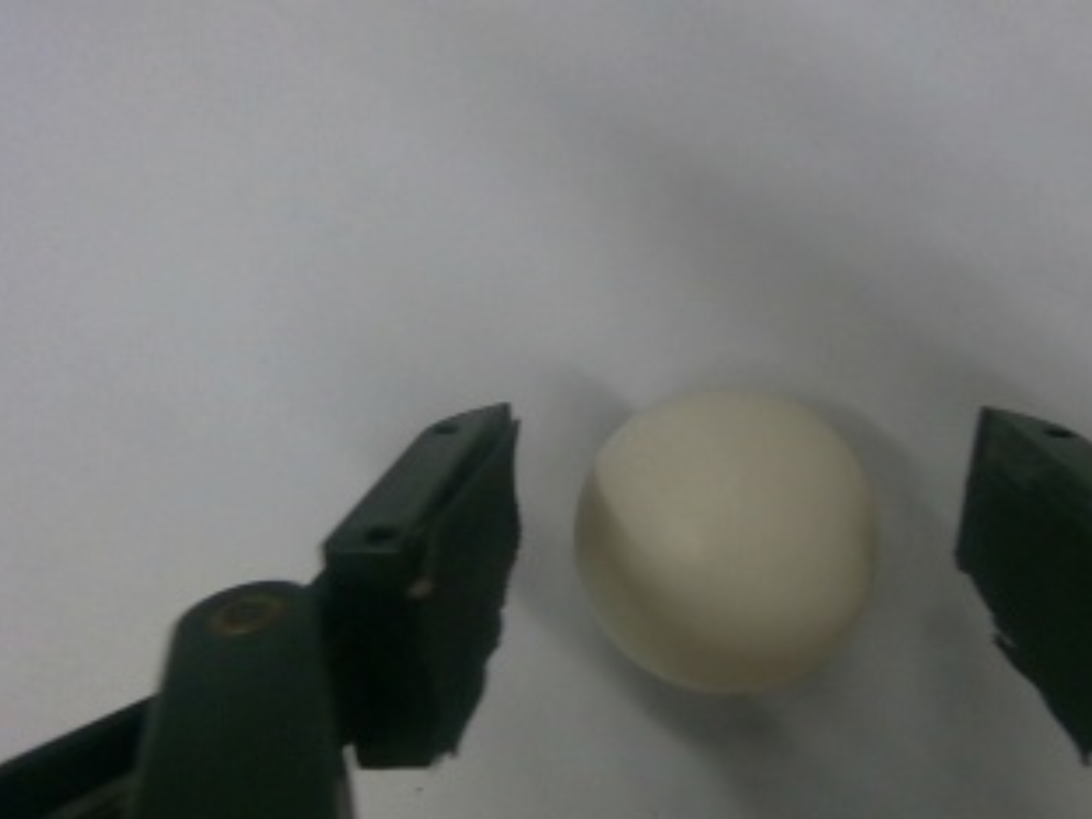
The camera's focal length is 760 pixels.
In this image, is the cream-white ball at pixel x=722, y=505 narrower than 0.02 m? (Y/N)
N
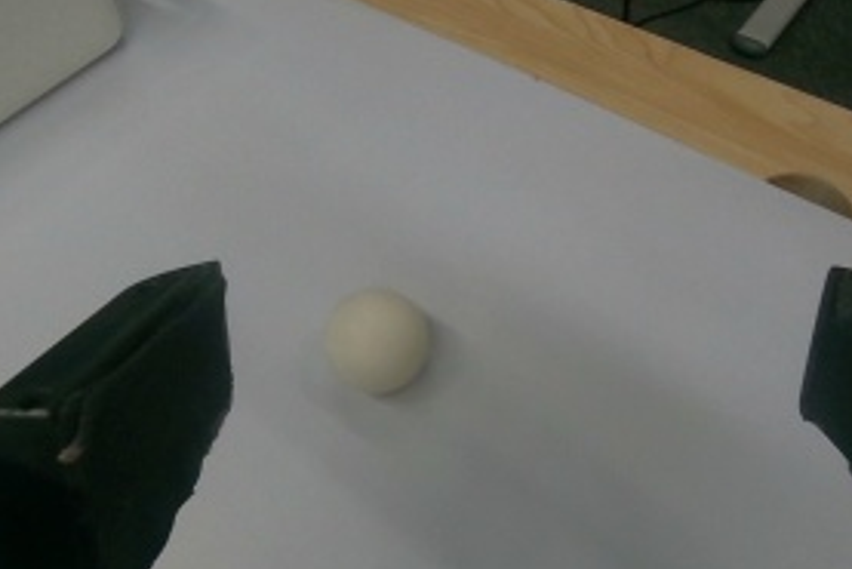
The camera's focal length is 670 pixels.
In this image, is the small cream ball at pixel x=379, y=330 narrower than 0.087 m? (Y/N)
Y
